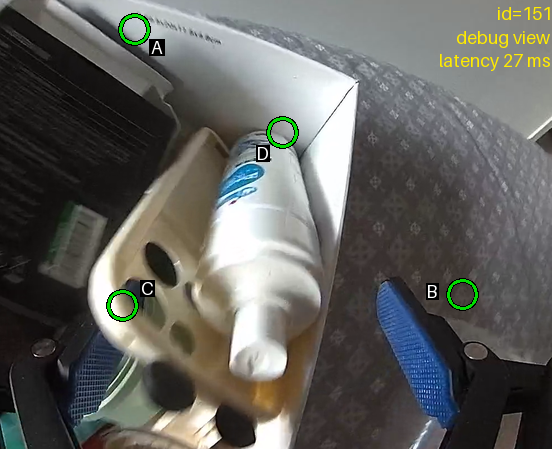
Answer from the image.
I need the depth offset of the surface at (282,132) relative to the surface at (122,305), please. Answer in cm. Approximately 12.2 centimetres
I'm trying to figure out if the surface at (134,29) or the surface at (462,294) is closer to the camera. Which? The surface at (134,29)
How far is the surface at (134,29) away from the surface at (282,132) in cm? Approximately 11.1 centimetres
